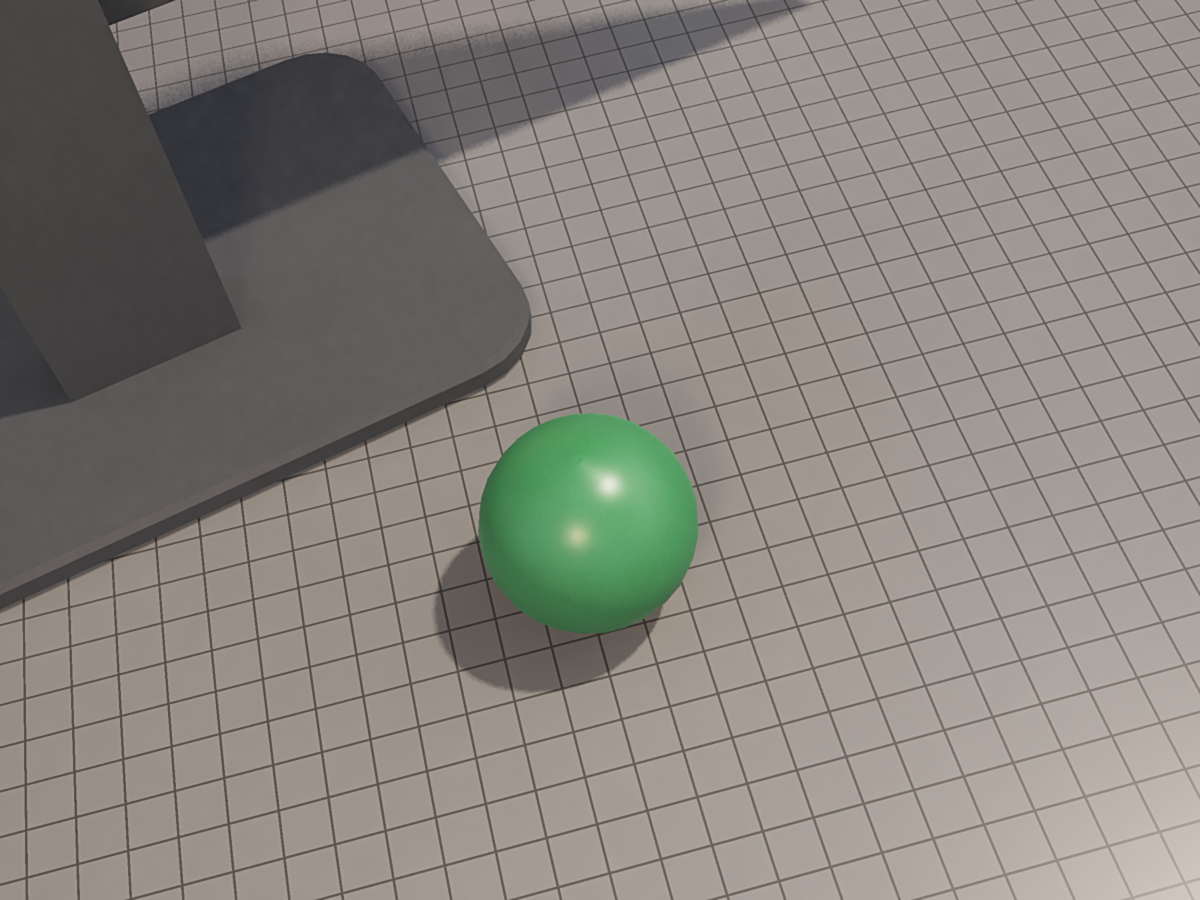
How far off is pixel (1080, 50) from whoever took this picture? 20.2 inches
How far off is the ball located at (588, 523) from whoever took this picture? 14.0 inches
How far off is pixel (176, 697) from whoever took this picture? 15.7 inches
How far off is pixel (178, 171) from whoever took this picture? 19.9 inches
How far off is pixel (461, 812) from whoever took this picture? 14.6 inches
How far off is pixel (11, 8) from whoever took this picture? 13.9 inches
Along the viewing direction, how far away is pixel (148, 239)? 16.5 inches
